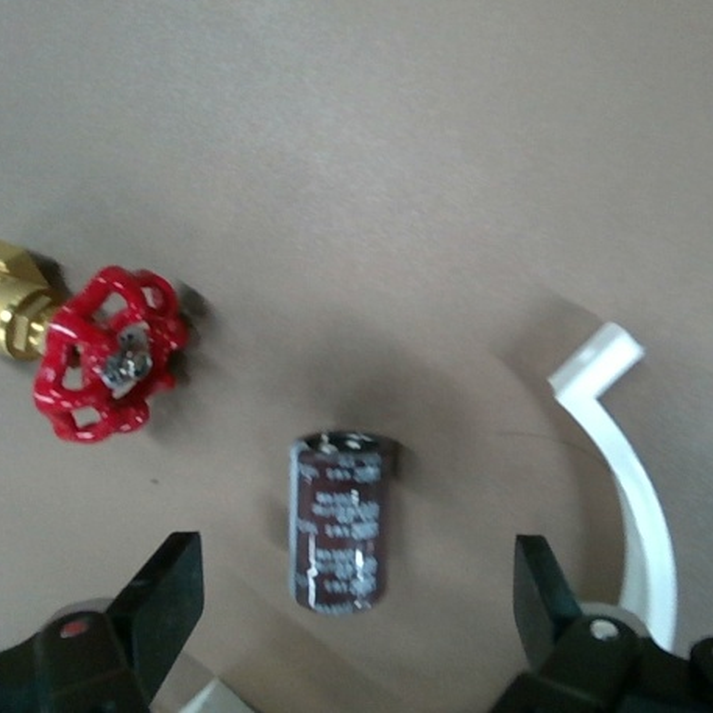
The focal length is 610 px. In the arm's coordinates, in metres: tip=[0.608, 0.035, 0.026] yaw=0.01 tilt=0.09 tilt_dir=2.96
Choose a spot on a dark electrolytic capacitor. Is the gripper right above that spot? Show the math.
Dark electrolytic capacitor: pixel (342, 521)
Spot straight below the gripper: (360, 564)
Gap right in the image: about -0.005 m
Gap up in the image: about 0.013 m
Image right, in the arm's axes = (cos(yaw), sin(yaw)) = (cos(0.01), sin(0.01)) = (1.000, 0.010)
Image up, in the arm's axes = (-sin(yaw), cos(yaw)) = (-0.010, 1.000)
Move = gap right * image right + gap up * image up = -0.005 * (1.000, 0.010) + 0.013 * (-0.010, 1.000) = (-0.005, 0.013) m
New position = tip + move = (0.608, 0.035) + (-0.005, 0.013) = (0.603, 0.048) m
Length of the move = sqrt((-0.005)^2 + 0.013^2) = 0.014 m
Lined up (within 0.02 m)? 0.014 < 0.02, so yes
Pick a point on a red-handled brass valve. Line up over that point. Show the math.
Red-handled brass valve: pixel (103, 354)
Spot straight below the gripper: (360, 564)
Gap right in the image: about -0.062 m
Gap up in the image: about 0.062 m
Image right, in the arm's axes = (cos(yaw), sin(yaw)) = (cos(0.01), sin(0.01)) = (1.000, 0.010)
Image up, in the arm's axes = (-sin(yaw), cos(yaw)) = (-0.010, 1.000)
Move = gap right * image right + gap up * image up = -0.062 * (1.000, 0.010) + 0.062 * (-0.010, 1.000) = (-0.063, 0.061) m
New position = tip + move = (0.608, 0.035) + (-0.063, 0.061) = (0.545, 0.096) m
Length of the move = sqrt((-0.063)^2 + 0.061^2) = 0.088 m
Lined up before the move (within 0.02 m)? 0.088 >= 0.02, so no
